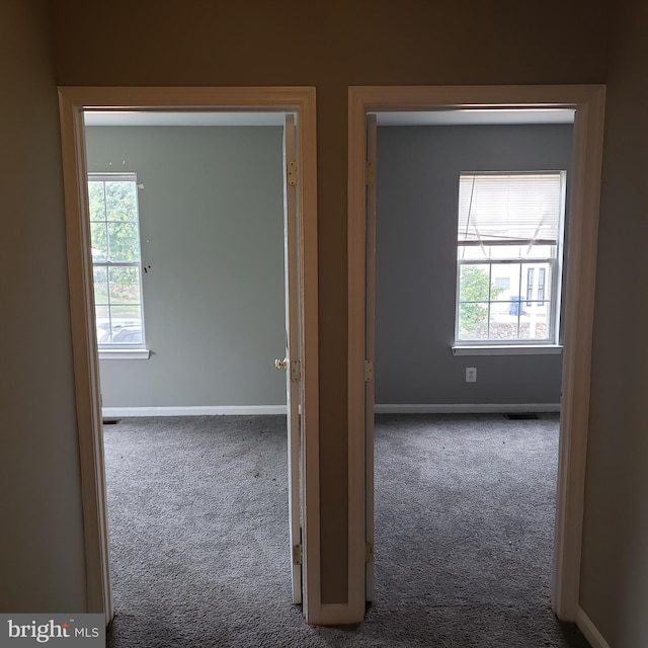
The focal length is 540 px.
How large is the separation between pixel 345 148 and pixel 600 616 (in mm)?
1940

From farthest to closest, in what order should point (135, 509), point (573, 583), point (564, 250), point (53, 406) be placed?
point (564, 250) > point (135, 509) > point (573, 583) > point (53, 406)

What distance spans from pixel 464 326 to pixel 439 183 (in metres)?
1.25

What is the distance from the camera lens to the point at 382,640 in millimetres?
2078

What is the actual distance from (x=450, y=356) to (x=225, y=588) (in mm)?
2925

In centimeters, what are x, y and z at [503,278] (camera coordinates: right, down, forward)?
(157, -39, 472)

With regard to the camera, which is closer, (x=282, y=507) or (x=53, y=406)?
(x=53, y=406)

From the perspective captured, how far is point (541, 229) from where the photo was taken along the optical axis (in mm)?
4656

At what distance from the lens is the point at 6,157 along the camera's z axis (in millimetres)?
1524

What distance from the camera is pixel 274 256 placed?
4625mm

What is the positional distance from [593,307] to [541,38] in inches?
38.0

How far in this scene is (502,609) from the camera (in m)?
2.25

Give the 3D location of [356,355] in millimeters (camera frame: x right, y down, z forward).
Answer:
(123, 120, 2031)

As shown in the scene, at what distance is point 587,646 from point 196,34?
2.61m

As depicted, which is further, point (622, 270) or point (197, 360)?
point (197, 360)

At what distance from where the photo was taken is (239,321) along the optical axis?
4684mm

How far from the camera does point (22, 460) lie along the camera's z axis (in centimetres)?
161

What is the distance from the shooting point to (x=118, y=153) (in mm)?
4473

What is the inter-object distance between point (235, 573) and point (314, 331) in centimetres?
129

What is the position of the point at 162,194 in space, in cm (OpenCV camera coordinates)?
(-135, -108, 452)

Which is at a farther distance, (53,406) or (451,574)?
(451,574)

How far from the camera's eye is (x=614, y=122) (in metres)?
1.86

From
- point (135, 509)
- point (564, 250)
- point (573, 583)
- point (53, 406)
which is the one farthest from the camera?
point (564, 250)
